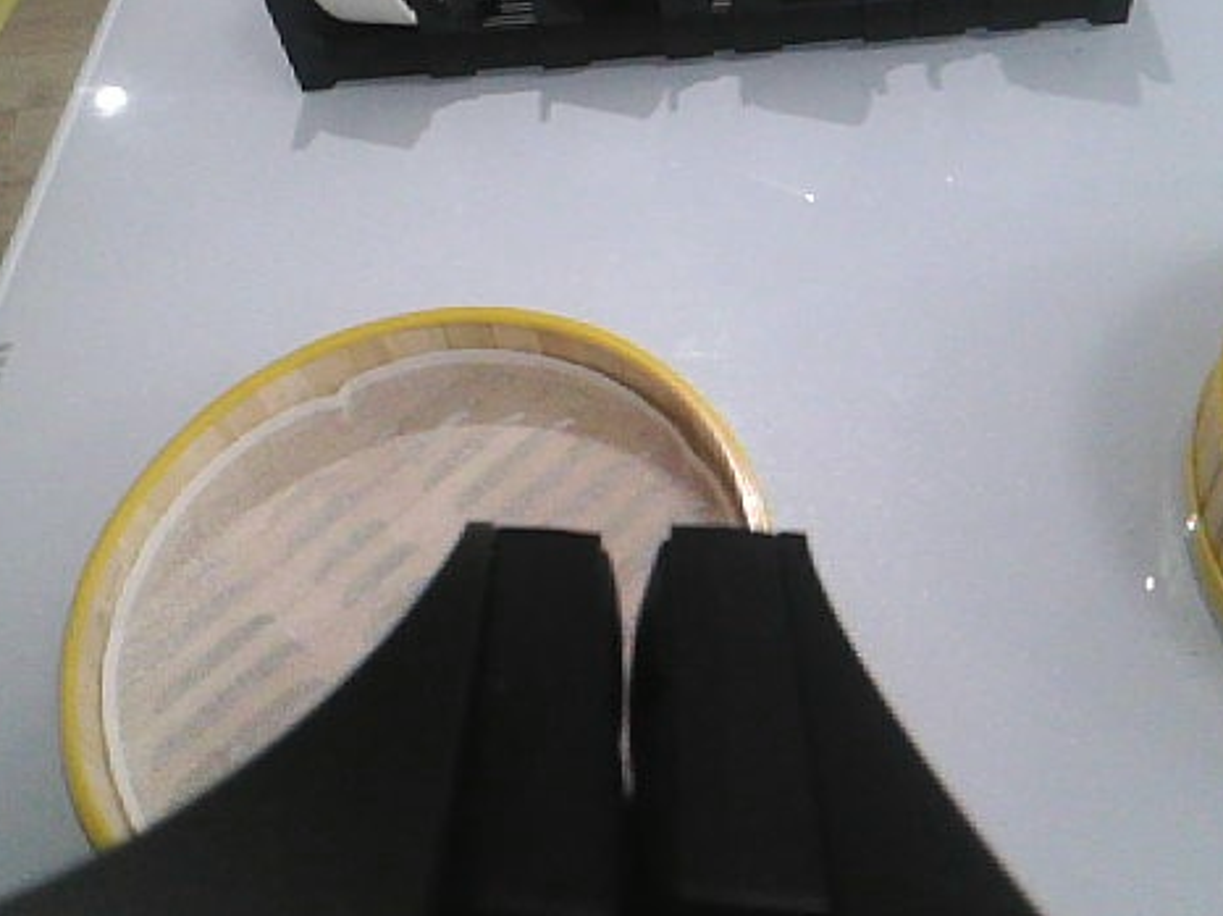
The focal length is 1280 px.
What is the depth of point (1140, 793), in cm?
39.0
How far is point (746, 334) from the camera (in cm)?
52.0
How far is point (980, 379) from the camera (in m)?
0.491
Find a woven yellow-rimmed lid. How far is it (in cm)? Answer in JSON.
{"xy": [290, 523], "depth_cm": 45.8}
